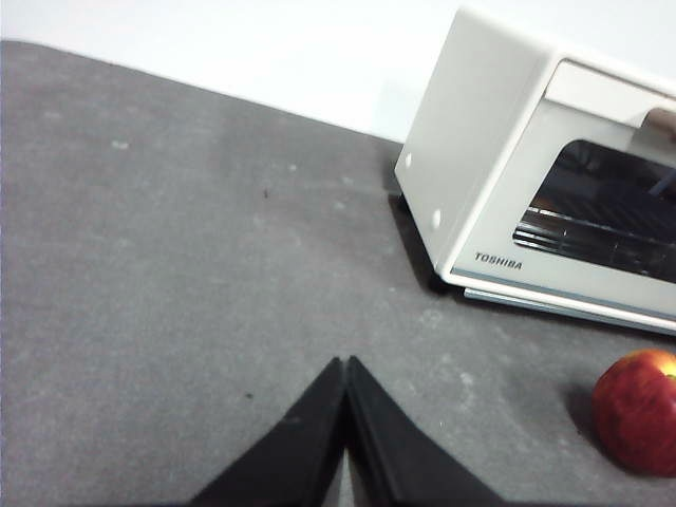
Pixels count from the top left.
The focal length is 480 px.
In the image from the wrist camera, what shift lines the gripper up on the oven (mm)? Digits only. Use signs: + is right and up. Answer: [138, 10]
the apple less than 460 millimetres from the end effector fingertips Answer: Yes
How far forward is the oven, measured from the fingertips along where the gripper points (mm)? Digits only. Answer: 227
